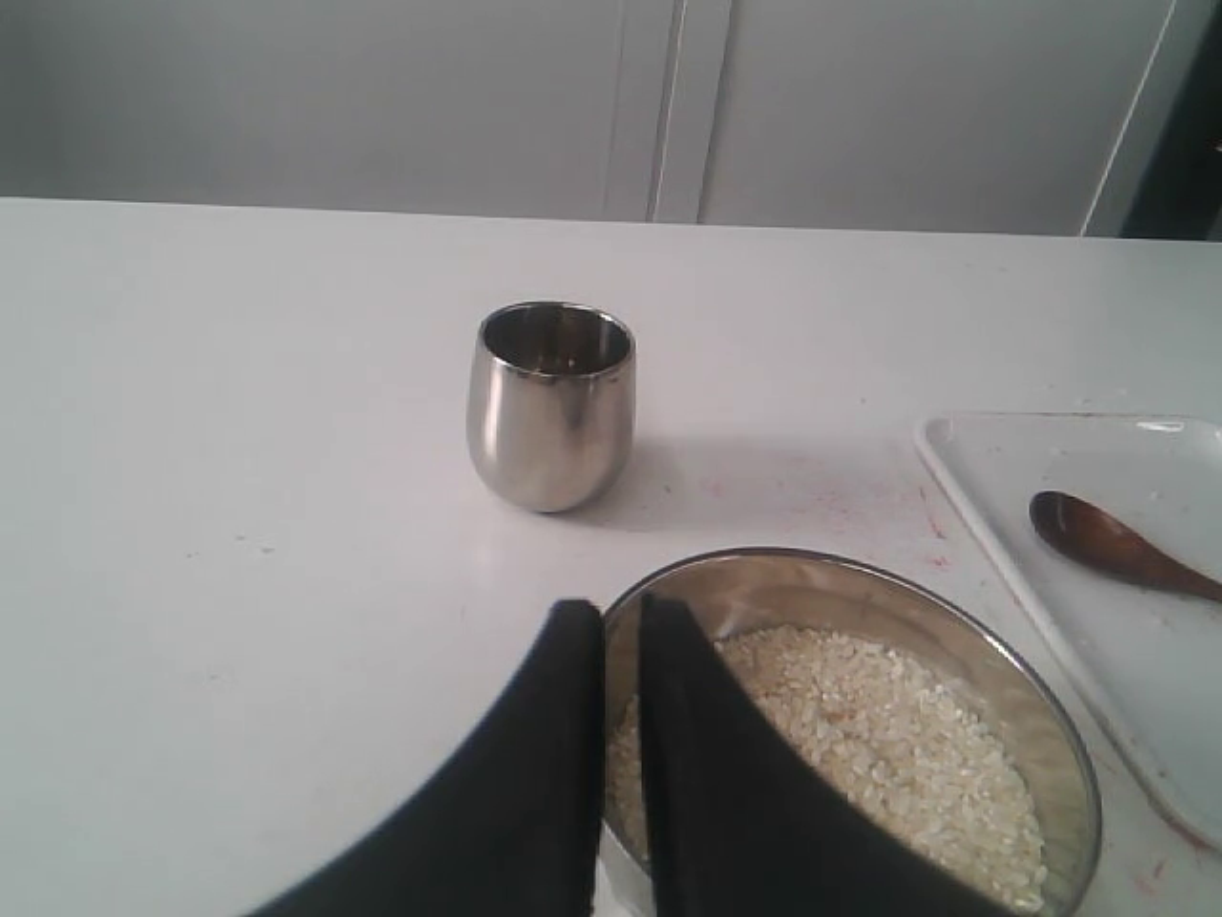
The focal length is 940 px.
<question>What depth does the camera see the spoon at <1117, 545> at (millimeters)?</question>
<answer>470mm</answer>
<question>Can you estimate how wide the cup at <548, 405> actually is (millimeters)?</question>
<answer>79mm</answer>
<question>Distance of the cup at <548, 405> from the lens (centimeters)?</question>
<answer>42.3cm</answer>
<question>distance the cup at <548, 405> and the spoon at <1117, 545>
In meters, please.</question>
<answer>0.291m</answer>
